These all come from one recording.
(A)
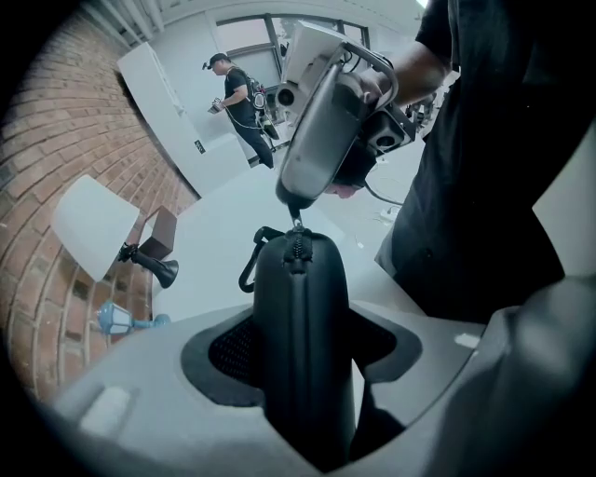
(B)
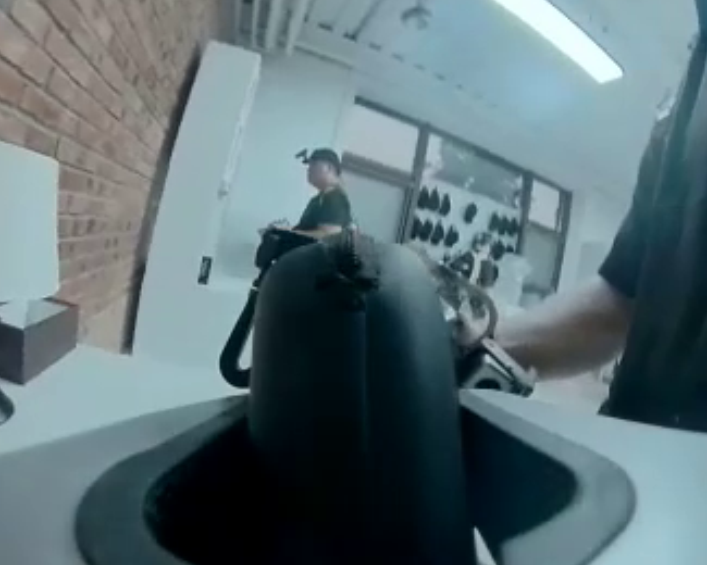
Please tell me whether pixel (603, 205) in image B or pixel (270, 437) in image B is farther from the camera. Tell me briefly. That's pixel (603, 205) in image B.
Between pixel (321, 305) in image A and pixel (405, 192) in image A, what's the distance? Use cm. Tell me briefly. Around 167.5 cm.
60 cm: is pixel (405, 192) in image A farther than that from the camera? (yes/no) yes
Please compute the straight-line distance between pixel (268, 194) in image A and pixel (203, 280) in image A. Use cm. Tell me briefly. roughly 32.9 cm
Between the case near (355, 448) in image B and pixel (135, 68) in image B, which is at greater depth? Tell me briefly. It's pixel (135, 68) in image B.
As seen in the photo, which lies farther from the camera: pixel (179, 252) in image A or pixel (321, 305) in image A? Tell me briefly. That would be pixel (179, 252) in image A.
